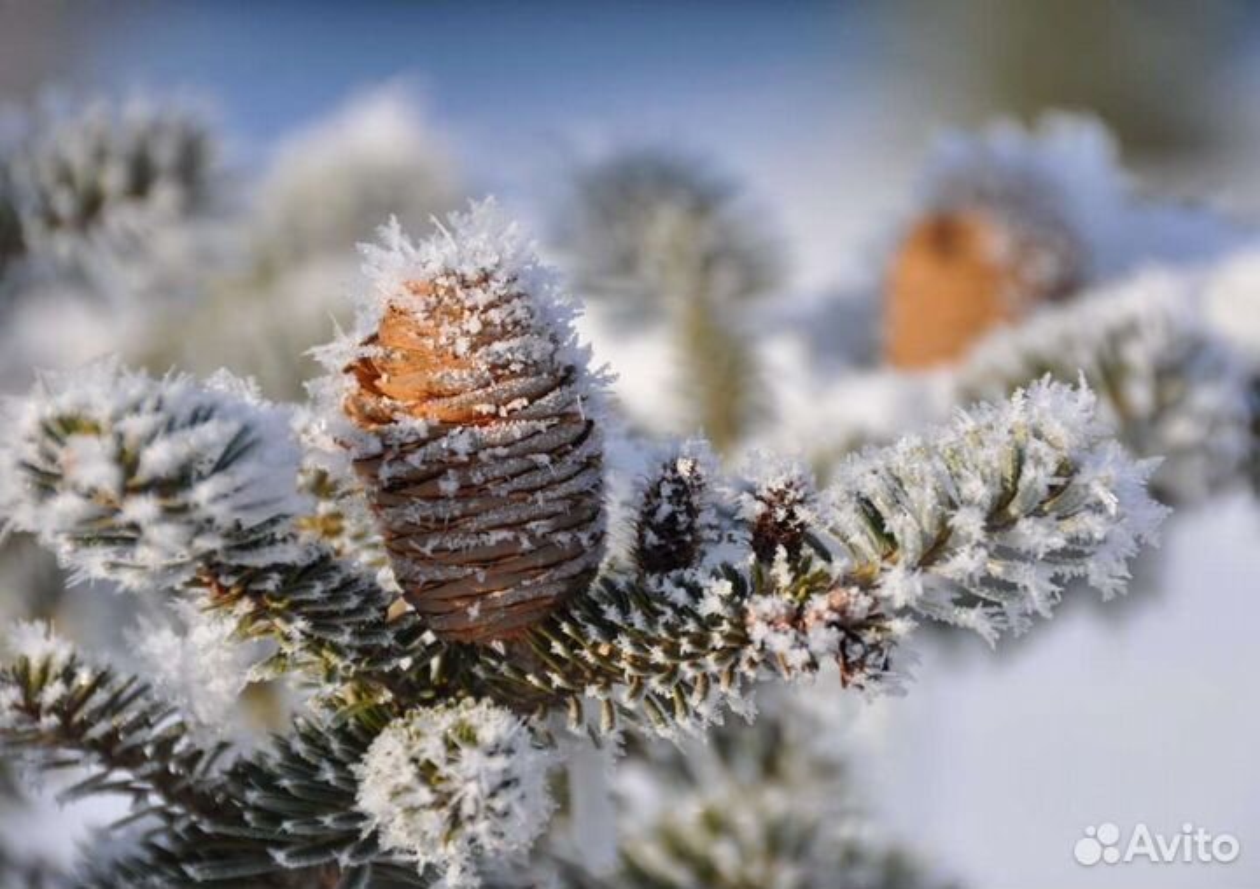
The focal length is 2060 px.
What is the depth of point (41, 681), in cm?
31.7
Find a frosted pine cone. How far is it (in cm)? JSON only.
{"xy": [475, 431], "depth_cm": 31.0}
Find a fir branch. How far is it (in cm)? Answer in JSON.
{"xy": [865, 573], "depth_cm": 30.1}
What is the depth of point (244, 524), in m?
0.294
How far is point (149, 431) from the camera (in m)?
0.286
